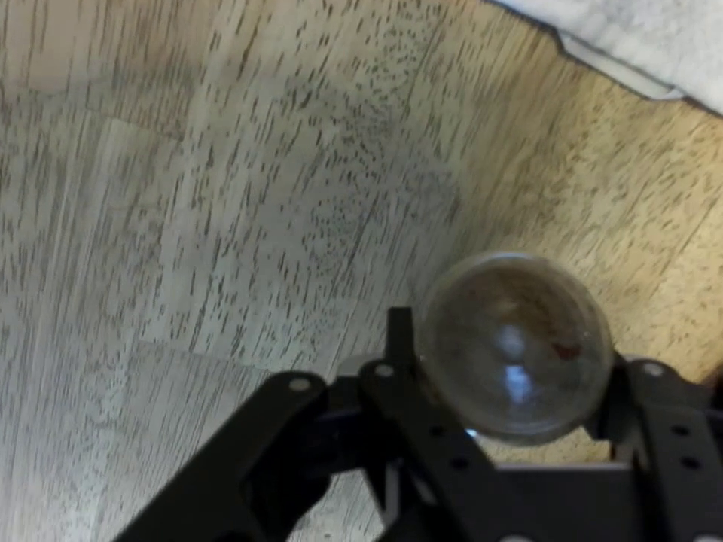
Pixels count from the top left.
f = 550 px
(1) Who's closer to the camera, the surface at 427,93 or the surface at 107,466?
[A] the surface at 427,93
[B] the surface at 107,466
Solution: [A]
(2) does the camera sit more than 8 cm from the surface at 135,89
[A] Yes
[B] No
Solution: [A]
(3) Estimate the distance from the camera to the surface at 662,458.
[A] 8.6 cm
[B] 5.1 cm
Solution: [A]
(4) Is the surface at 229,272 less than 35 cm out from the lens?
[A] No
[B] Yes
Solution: [B]
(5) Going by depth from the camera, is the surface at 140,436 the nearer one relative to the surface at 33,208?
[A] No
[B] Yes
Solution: [A]
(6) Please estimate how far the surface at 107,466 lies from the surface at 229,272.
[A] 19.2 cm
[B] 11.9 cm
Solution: [B]
